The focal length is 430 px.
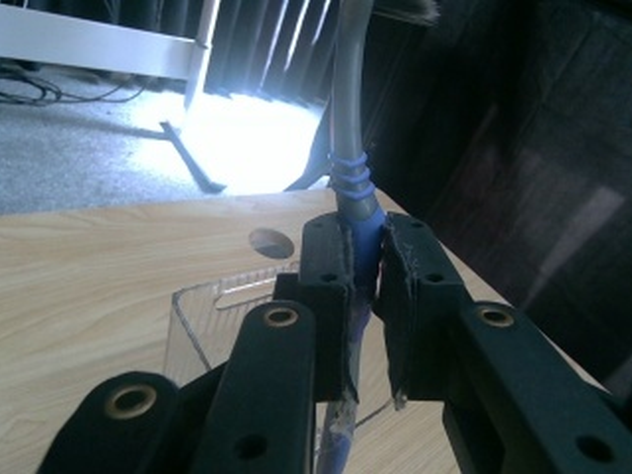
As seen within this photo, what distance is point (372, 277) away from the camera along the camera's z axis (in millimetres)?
103

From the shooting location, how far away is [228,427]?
5.1cm

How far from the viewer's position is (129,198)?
136.0 centimetres

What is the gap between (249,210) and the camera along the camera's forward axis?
0.487 meters

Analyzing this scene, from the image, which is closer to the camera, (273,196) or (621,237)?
(273,196)

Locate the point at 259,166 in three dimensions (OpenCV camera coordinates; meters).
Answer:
(-0.239, -0.299, 1.833)

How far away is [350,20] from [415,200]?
156.3cm

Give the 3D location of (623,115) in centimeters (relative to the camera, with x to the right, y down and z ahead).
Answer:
(77.9, -30.8, 106.7)

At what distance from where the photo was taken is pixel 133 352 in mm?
295

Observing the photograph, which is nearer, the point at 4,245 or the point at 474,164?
the point at 4,245

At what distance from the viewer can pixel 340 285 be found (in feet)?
0.255

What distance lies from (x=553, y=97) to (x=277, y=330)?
136.9 centimetres

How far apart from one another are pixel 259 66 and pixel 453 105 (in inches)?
50.85

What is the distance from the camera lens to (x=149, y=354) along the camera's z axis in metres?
0.298

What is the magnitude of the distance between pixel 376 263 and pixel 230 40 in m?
2.337

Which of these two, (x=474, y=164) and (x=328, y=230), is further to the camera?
(x=474, y=164)

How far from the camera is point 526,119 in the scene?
4.116 feet
